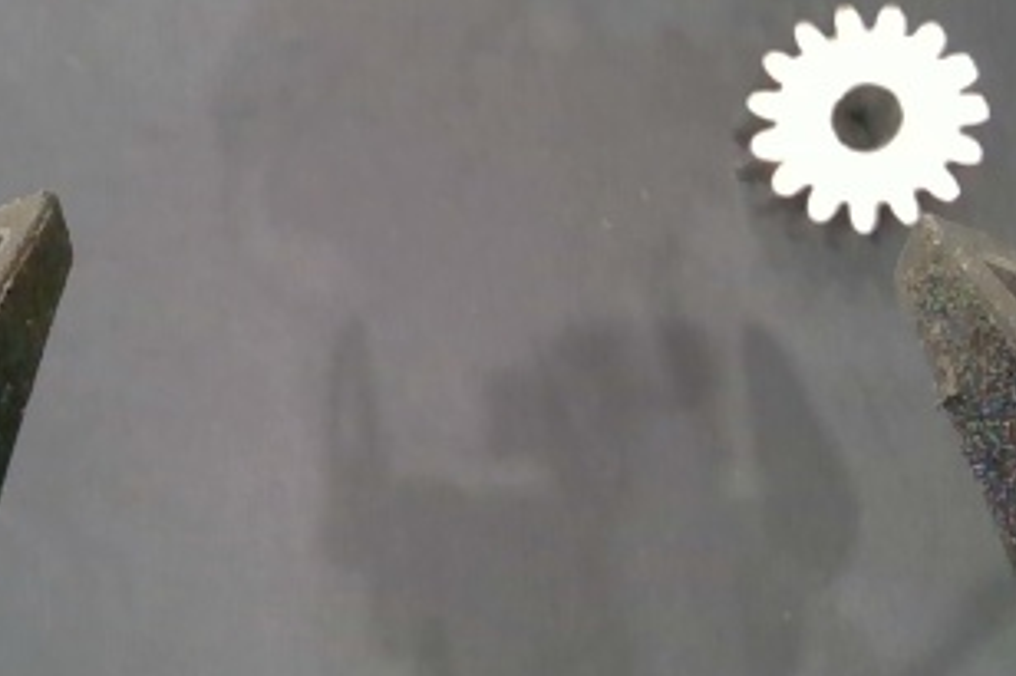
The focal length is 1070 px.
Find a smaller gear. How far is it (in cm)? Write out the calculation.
Pixel: (869, 107)
Opposite edges: (790, 197), (944, 43)
Apparent span = √((944 − 790)² + (197 − 43)²) = 218 px
True span ≈ 4.8 cm
Distance from the camera = focal length × true span / apparent span = 1070 × 4.8 / 218 = 23.6 cm
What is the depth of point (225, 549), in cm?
29.5
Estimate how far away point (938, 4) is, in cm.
26.6
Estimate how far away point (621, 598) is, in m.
0.28
